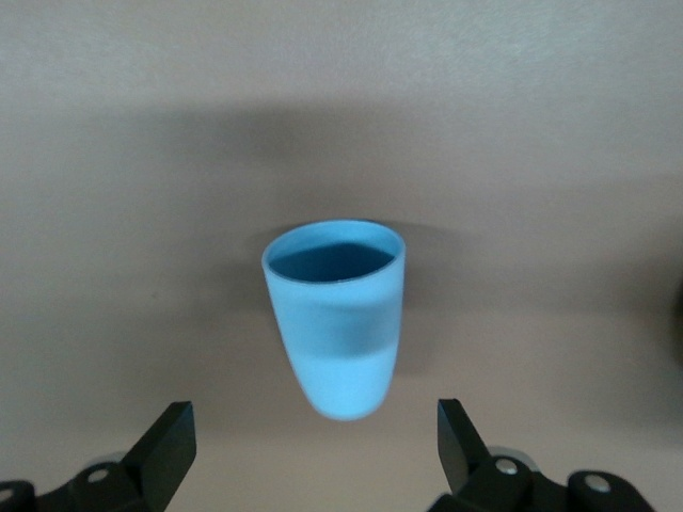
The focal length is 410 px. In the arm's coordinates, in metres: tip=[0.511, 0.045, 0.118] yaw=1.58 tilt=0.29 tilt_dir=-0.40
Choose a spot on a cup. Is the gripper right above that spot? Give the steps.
Cup: pixel (339, 321)
Where the gripper would land: (334, 335)
Gap right in the image ~ 0.004 m
Gap up in the image ~ 0.009 m
Image right, in the arm's axes = (cos(yaw), sin(yaw)) = (cos(1.58), sin(1.58)) = (-0.009, 1.000)
Image up, in the arm's axes = (-sin(yaw), cos(yaw)) = (-1.000, -0.009)
Move = gap right * image right + gap up * image up = 0.004 * (-0.009, 1.000) + 0.009 * (-1.000, -0.009) = (-0.009, 0.004) m
Target = tip + move = (0.511, 0.045) + (-0.009, 0.004) = (0.502, 0.049) m
Length of the move = sqrt((-0.009)**2 + 0.004**2) = 0.010 m
Lined up (within 0.02 m)? 0.010 < 0.02, so yes
